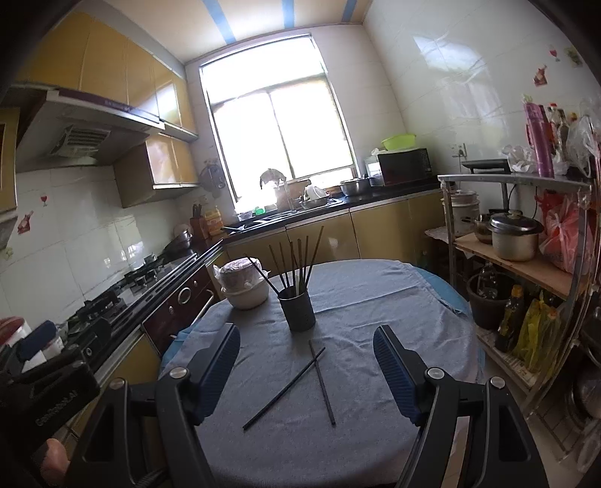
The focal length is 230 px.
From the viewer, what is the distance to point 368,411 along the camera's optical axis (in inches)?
12.28

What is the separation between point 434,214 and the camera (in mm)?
1430

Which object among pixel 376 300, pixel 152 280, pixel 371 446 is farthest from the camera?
pixel 152 280

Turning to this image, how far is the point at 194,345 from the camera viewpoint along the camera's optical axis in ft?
2.092

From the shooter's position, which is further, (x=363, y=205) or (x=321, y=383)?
(x=363, y=205)

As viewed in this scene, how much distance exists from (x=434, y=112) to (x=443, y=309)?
5.136 ft

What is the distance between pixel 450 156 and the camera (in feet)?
4.203

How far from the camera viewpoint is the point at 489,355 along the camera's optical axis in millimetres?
682

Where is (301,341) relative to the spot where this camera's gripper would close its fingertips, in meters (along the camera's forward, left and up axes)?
(0.418, 0.010, -0.152)

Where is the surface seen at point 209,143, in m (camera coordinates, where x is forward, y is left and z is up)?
(1.749, 0.855, 1.092)

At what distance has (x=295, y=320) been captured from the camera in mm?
580

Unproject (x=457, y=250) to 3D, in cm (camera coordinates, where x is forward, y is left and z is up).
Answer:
(105.1, -82.4, 7.4)

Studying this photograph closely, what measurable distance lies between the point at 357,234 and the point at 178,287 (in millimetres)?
1114

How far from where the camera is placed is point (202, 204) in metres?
1.905

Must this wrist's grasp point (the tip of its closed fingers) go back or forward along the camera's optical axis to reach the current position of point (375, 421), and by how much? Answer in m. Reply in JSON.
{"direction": "forward", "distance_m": 0.160}

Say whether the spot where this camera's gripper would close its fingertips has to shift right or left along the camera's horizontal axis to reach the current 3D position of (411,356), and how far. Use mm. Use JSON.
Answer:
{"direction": "right", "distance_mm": 44}

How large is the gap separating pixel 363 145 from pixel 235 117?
3.938 ft

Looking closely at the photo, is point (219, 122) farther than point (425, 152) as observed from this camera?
Yes

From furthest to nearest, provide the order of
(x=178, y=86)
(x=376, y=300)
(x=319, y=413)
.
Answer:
(x=178, y=86), (x=376, y=300), (x=319, y=413)

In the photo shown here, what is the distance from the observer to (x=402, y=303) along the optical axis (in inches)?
22.39

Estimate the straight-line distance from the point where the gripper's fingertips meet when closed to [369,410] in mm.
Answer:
294

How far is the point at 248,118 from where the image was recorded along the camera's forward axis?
69.12 inches

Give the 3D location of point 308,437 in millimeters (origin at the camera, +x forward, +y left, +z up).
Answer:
(294, -6, -277)

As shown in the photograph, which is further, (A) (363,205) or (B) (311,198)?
(B) (311,198)

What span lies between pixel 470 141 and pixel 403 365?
1.587m

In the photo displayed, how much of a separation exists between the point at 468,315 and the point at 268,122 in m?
2.069

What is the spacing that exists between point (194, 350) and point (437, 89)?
199.2cm
